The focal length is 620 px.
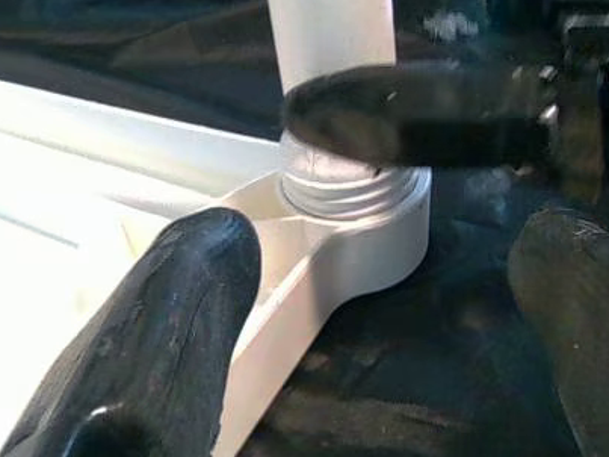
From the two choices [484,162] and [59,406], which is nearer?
[59,406]

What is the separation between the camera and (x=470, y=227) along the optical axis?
231 mm

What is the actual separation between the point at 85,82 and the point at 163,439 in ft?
1.075

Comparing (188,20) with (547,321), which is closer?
(547,321)

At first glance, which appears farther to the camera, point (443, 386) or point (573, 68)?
point (443, 386)

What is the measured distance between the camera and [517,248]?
0.105m

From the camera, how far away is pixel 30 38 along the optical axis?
397 mm

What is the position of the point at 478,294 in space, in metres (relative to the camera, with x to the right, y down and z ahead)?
(0.060, 0.022, 0.210)

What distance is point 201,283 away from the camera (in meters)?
0.078

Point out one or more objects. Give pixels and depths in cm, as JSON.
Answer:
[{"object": "corner socket", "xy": [355, 214], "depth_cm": 19.0}]

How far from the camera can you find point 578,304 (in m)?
0.081

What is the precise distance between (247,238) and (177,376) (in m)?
0.034

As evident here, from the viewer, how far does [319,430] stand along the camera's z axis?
0.187 meters

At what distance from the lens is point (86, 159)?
0.906 ft

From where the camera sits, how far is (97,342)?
67 mm

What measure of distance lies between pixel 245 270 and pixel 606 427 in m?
0.054

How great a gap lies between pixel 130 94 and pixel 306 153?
185mm

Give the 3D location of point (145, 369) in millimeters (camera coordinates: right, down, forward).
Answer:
(-16, 14, 64)
